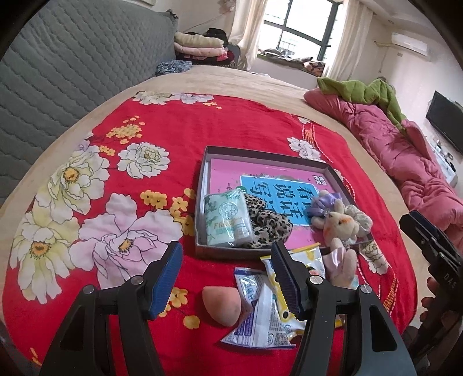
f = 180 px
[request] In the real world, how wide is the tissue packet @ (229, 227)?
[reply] about 5 cm
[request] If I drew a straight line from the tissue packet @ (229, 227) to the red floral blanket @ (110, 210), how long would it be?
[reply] about 18 cm
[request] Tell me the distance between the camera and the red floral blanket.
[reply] about 23 cm
